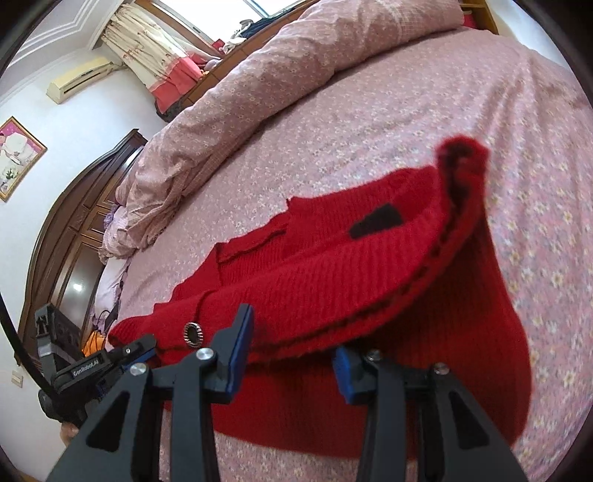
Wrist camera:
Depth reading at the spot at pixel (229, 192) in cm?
42.8
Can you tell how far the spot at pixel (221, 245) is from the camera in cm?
33.3
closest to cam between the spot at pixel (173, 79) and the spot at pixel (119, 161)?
spot at pixel (119, 161)
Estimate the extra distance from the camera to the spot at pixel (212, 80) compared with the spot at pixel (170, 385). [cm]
156.3
